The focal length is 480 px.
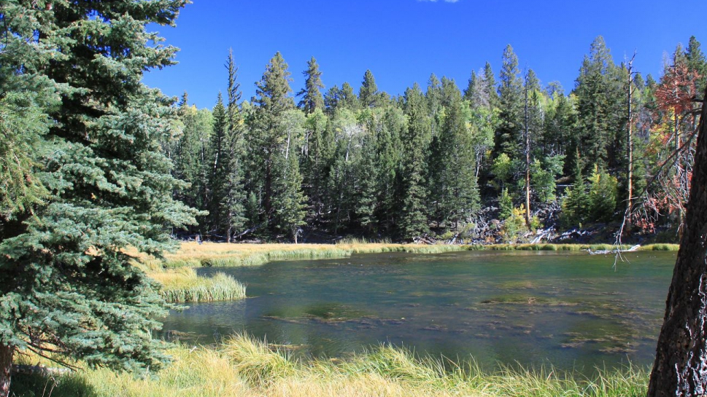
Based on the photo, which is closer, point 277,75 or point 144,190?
point 144,190

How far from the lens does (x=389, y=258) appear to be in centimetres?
3473

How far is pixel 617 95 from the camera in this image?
2193 inches

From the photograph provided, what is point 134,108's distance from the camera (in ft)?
22.3

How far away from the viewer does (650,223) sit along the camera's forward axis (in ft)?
14.4

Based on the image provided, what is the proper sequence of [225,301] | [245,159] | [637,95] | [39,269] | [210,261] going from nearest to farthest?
1. [39,269]
2. [225,301]
3. [210,261]
4. [245,159]
5. [637,95]

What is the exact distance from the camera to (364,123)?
248ft

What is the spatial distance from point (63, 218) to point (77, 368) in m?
2.43

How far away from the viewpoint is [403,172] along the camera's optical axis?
53664mm

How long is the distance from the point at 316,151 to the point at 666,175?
57.9 m

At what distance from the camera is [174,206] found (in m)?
7.20

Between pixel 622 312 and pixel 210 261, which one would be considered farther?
pixel 210 261

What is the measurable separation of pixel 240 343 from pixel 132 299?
3882mm

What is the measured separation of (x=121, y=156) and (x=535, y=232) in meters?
45.8

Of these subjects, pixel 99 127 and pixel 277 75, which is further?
pixel 277 75

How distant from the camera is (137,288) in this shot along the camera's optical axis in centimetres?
687

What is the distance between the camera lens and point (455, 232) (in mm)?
50752

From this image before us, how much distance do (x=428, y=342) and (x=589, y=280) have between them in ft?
40.6

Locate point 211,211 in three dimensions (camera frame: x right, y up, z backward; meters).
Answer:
(-16.57, -1.53, -56.43)

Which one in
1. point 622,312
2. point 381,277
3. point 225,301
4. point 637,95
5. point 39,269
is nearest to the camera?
point 39,269

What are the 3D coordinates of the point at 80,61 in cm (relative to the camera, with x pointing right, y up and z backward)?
(-391, 197, -700)

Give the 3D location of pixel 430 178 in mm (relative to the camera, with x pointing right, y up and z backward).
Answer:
(8672, 2280, -52756)

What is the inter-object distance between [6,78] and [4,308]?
262 centimetres
